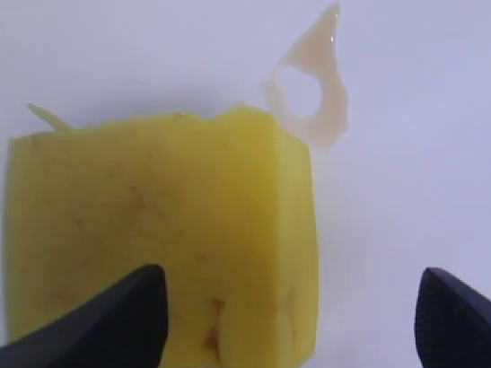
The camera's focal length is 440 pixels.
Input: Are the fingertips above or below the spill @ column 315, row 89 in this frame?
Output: below
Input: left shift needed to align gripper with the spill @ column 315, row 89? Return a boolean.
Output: false
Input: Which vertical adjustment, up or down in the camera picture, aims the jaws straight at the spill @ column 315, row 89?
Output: up
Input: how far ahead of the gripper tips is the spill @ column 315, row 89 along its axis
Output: 120 millimetres
